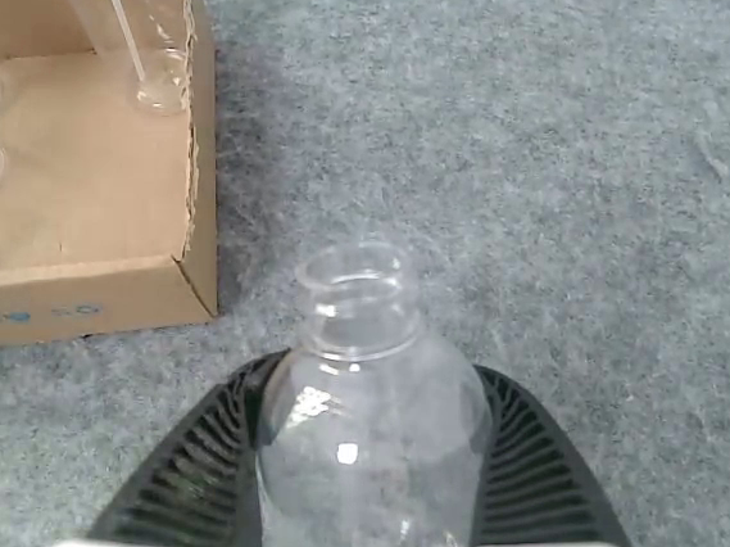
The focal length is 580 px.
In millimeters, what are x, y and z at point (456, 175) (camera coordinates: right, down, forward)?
(41, -44, 258)

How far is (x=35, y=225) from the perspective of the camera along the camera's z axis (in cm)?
25.3

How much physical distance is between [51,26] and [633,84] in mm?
275

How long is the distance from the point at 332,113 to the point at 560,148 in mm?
106

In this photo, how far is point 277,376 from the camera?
0.124m

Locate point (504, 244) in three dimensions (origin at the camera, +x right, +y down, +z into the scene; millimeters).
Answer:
(58, -12, 242)

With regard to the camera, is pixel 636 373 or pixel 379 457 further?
pixel 636 373

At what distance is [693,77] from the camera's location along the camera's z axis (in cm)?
27.8

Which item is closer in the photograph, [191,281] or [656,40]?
[191,281]

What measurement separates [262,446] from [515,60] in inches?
9.40

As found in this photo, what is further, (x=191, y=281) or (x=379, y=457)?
(x=191, y=281)

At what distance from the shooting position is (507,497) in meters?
0.089

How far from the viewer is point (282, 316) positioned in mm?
233

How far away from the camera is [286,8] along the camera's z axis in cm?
30.8

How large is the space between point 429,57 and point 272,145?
9.1cm

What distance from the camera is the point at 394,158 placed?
0.865 feet

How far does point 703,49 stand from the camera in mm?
286

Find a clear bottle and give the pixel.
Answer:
[367, 423]
